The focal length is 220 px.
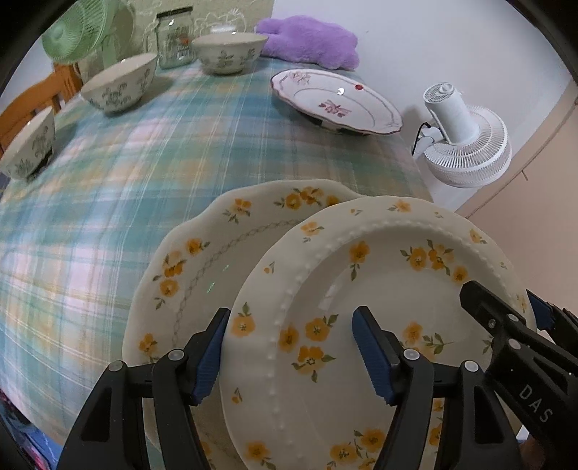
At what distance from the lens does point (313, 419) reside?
90mm

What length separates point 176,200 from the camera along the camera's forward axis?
16.0cm

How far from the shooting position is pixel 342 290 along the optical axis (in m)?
0.120

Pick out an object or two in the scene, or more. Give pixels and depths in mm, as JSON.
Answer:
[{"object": "plaid tablecloth", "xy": [108, 202], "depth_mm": 148}, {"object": "larger scalloped plate", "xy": [216, 260], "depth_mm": 128}, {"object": "beaded-rim plate", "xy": [379, 307], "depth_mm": 123}, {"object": "purple-flowered plate", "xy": [336, 99], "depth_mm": 264}]

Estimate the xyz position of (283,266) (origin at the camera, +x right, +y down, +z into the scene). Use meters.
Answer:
(-0.004, 0.007, 0.106)

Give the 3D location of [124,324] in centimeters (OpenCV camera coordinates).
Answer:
(-11.4, 4.9, 11.5)

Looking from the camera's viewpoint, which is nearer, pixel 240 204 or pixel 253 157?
pixel 240 204

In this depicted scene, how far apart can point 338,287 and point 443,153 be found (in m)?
0.560

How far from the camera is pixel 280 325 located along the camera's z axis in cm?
9.4

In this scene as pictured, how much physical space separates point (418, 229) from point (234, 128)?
0.203m

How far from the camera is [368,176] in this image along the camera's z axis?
20.8 cm

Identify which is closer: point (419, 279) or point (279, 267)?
point (279, 267)

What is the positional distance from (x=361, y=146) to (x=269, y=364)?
9.45 inches

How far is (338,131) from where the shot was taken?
0.228 m

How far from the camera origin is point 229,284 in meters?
0.131

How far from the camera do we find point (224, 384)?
8.1 cm

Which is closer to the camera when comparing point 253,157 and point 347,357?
point 347,357

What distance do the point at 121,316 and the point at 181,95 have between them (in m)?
0.293
